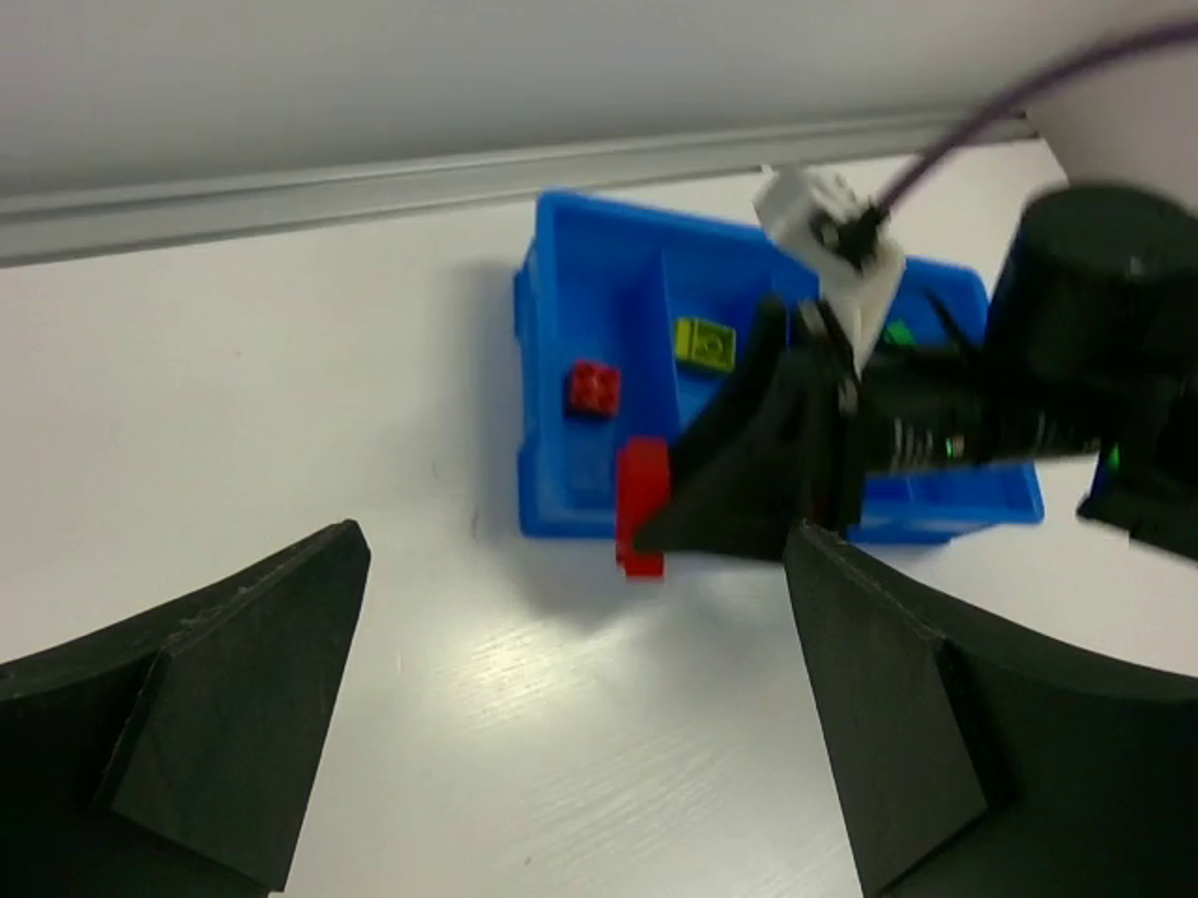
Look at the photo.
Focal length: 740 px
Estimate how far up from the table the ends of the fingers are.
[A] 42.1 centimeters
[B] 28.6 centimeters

[B] 28.6 centimeters

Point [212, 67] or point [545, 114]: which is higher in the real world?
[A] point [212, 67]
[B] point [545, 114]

[A] point [212, 67]

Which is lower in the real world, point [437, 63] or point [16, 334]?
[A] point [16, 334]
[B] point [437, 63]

[A] point [16, 334]

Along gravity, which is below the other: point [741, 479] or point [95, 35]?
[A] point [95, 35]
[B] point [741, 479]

[A] point [95, 35]

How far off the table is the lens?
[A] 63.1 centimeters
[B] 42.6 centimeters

[B] 42.6 centimeters

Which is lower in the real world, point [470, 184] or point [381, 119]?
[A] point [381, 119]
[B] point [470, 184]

[B] point [470, 184]

